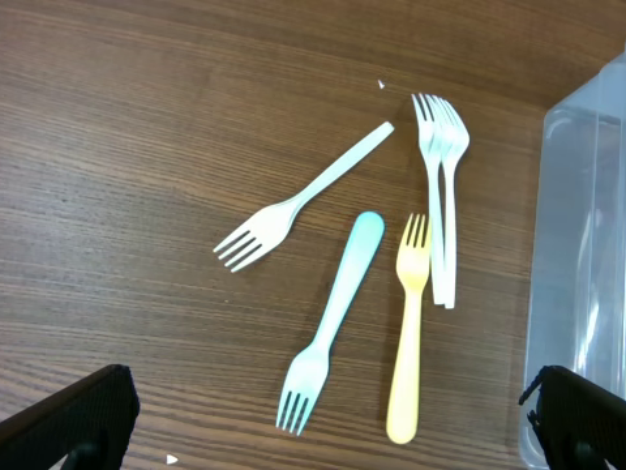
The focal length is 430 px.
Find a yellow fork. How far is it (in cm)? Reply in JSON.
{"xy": [414, 248], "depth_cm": 31.4}
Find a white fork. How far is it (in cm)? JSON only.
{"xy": [254, 239], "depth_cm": 29.4}
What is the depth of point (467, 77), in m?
0.355
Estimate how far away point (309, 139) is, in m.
0.316
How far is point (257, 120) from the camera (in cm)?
31.0
